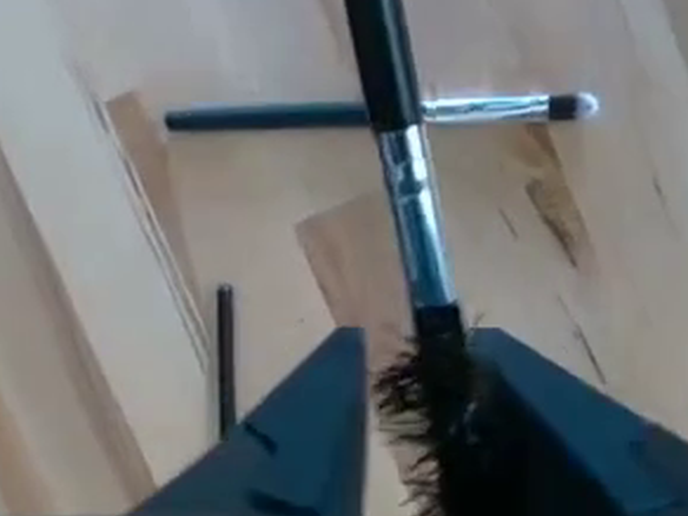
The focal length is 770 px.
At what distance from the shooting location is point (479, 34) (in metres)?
0.234

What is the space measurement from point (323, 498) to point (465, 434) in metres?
0.033

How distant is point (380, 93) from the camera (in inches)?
3.39

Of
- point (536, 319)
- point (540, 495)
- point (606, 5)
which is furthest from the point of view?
point (536, 319)

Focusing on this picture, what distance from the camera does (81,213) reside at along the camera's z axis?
273mm

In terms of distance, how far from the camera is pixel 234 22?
0.248 metres

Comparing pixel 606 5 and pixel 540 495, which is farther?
pixel 606 5

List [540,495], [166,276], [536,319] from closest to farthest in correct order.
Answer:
[540,495]
[536,319]
[166,276]

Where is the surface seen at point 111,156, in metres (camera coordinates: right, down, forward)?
(-0.081, -0.035, 0.267)

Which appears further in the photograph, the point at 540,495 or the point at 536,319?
the point at 536,319

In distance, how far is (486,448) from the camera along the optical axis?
0.094 m

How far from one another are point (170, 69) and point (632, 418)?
213 mm

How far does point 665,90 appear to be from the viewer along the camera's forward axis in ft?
0.744

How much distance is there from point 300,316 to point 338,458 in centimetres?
19.5

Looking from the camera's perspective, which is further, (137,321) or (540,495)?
(137,321)

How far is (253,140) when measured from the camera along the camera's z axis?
255 millimetres

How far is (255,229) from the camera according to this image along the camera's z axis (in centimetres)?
26.2

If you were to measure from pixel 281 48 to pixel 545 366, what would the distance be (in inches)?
7.04

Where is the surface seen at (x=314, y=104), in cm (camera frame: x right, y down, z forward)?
(-1.0, -5.0, 24.8)

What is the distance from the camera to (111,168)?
0.268 m

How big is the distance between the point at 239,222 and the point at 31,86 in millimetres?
88

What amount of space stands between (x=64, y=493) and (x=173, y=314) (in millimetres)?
88

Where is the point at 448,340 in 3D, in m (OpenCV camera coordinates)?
(0.012, 0.010, 0.092)
